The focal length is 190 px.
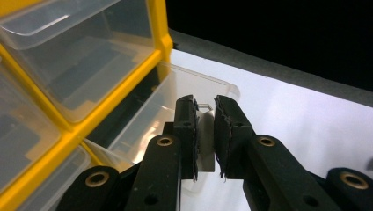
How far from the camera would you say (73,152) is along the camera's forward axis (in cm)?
14.9

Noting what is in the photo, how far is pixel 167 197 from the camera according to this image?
0.161 ft

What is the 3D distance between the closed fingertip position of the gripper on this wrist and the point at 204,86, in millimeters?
111

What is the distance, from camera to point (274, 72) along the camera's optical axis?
1.26m

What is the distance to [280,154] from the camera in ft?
0.21

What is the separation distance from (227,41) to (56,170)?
1.32 meters

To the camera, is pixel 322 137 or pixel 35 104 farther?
pixel 322 137

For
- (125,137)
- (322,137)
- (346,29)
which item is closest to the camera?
(125,137)

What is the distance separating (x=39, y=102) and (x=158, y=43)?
127 millimetres

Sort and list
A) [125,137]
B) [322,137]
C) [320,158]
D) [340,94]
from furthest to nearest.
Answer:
[340,94] > [322,137] > [320,158] > [125,137]

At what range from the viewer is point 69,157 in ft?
0.48

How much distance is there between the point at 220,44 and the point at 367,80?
912 mm

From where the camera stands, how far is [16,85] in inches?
4.08

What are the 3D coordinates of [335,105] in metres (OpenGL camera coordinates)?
(0.244, 0.000, -0.310)

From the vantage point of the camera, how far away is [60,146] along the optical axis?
139 millimetres

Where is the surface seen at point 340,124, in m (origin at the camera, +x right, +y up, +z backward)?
(0.233, -0.028, -0.287)

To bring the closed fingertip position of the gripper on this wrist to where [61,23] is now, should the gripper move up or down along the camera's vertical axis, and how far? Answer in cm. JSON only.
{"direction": "up", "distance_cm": 5.4}

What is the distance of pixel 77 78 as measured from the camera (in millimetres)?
136

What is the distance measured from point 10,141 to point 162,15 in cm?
15.7

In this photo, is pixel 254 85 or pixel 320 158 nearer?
pixel 320 158

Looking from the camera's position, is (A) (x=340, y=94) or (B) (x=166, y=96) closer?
(B) (x=166, y=96)

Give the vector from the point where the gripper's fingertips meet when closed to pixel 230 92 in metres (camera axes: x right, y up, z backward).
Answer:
(0.036, 0.021, -0.082)

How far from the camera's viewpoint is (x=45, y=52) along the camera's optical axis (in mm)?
110

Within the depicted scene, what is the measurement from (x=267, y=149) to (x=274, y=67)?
1.39 m

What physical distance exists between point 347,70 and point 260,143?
4.551ft

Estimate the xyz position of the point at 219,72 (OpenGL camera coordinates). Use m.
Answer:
(0.063, 0.064, -0.367)

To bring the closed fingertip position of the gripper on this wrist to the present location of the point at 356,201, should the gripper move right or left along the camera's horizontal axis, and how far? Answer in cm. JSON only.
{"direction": "right", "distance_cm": 3.5}
